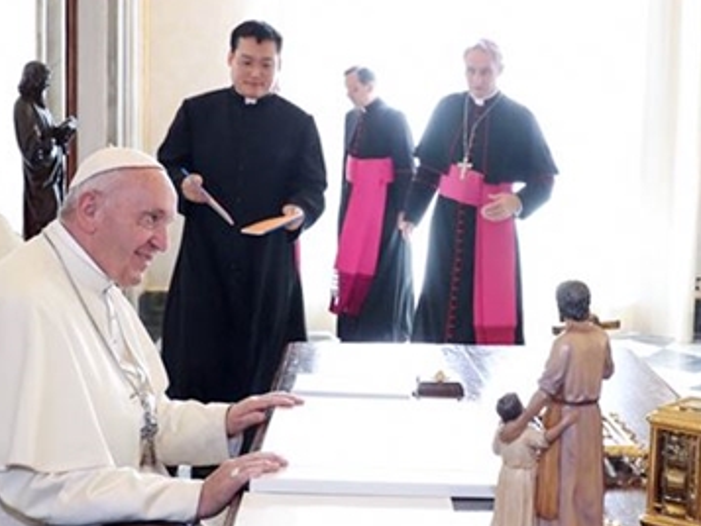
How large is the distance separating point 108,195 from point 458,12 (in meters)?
6.73

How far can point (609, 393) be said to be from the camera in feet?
9.45

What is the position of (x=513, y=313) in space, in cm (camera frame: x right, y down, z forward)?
(71, 22, 589)

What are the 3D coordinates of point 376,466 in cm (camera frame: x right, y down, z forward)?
(4, 32, 216)

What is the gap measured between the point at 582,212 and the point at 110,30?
3.29 metres

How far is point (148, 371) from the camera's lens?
280 cm

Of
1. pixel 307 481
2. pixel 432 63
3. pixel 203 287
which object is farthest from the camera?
pixel 432 63

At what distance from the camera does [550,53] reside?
352 inches

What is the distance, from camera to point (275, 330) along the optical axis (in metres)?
4.98

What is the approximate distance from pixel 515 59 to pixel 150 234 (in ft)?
22.2

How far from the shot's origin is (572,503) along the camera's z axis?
160cm

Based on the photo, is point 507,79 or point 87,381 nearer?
point 87,381

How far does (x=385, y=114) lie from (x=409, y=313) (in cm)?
100

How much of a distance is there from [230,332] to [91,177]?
265 cm

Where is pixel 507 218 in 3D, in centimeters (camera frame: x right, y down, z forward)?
(68, -19, 586)

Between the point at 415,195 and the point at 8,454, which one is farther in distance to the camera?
the point at 415,195

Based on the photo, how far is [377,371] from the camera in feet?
10.1

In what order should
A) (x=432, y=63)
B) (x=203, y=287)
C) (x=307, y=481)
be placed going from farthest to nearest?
(x=432, y=63) → (x=203, y=287) → (x=307, y=481)

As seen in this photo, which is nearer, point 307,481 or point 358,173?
point 307,481

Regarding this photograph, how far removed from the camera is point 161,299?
8.61 meters

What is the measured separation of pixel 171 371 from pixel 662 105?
16.4ft

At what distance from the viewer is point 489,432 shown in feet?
7.87

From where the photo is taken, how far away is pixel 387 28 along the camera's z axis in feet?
29.0
